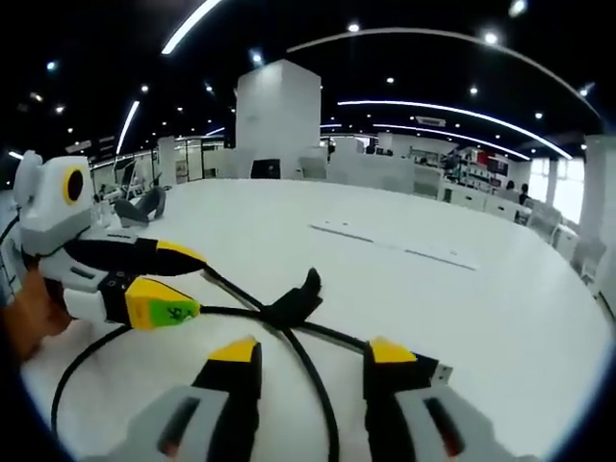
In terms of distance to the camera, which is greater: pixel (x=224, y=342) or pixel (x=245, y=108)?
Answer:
Pixel (x=245, y=108) is deeper.
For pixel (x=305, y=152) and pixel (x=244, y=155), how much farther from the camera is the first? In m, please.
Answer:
It's 1.1 meters deeper.
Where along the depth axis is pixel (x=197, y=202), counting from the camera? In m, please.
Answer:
Looks like 0.6 meters.
